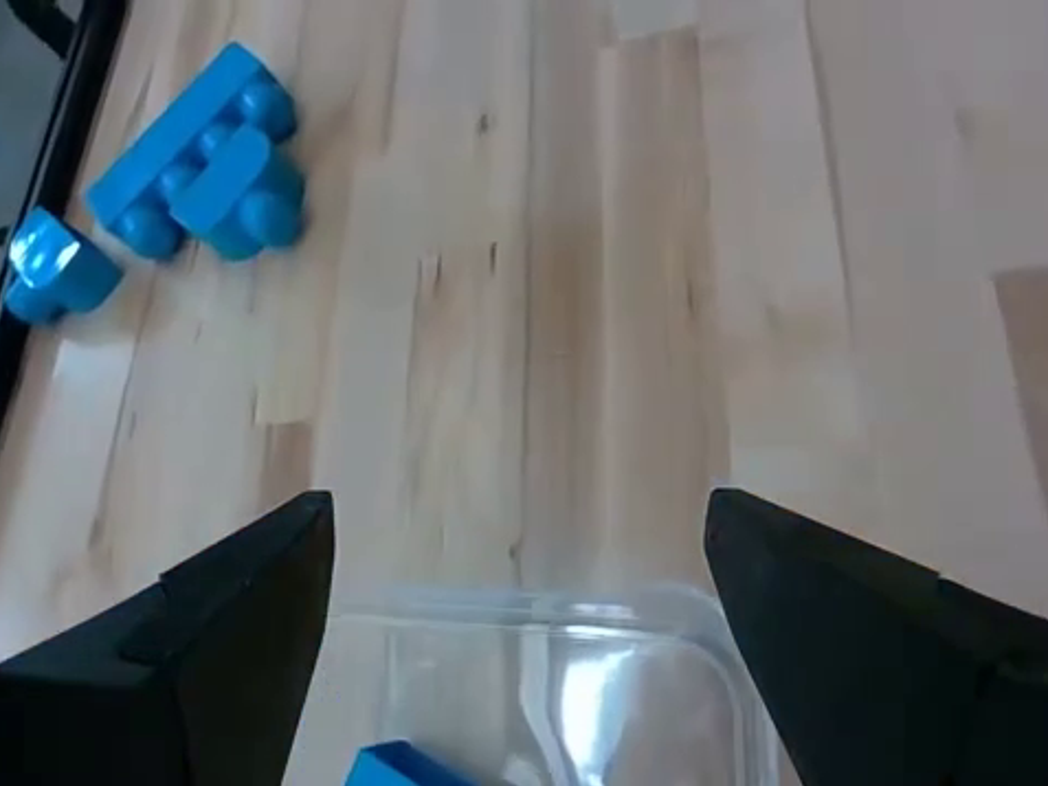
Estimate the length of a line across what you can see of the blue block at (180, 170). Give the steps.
Real size ≈ 12.3 cm
Opposite edges: (117, 236), (271, 77)
Apparent size = √((271 − 117)² + (236 − 77)²) = 221 px
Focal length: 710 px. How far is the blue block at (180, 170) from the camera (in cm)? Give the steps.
Distance = focal length × real size ÷ apparent size = 710 × 12.3 ÷ 221 = 39.5 cm
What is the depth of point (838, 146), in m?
0.273
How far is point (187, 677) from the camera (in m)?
0.062
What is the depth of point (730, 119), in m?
0.296
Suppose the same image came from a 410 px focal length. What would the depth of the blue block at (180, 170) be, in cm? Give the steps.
Distance = focal length × real size ÷ apparent size = 410 × 12.3 ÷ 221 = 22.8 cm
